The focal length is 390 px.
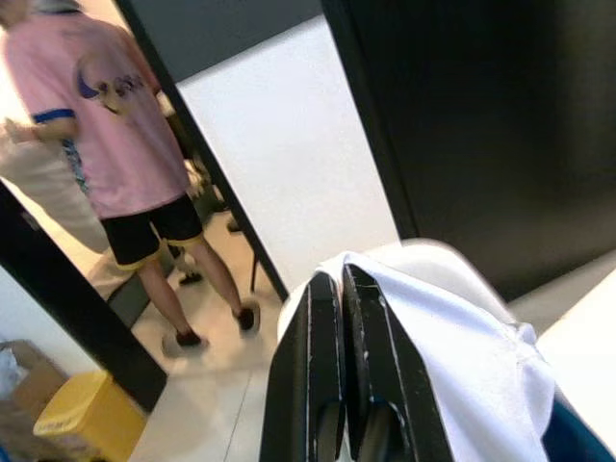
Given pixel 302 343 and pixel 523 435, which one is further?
pixel 523 435

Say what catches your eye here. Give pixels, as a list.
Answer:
- yellow bin (91,420)
- person (106,136)

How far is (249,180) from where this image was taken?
90.7 centimetres

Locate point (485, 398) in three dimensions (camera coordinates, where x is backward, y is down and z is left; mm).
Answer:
(-113, 50, -52)

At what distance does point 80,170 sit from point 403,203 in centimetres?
106.6

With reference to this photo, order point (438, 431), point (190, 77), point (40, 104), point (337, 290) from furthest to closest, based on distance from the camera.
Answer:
point (40, 104) > point (190, 77) > point (337, 290) > point (438, 431)

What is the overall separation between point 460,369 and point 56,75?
1386 millimetres

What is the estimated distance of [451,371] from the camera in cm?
11.1

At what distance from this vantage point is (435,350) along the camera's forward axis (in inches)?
4.40

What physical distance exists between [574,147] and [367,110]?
1.890 ft

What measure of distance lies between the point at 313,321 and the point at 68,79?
4.498ft

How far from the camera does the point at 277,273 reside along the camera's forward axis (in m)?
1.00

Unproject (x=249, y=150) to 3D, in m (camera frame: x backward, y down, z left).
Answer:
(-0.880, -0.178, 0.135)

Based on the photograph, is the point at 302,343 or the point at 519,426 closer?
the point at 302,343

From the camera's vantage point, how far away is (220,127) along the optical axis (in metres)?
0.86

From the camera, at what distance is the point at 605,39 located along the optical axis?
91.2 cm

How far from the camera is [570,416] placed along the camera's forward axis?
31.7cm

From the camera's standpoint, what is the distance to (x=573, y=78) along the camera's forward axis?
0.93m
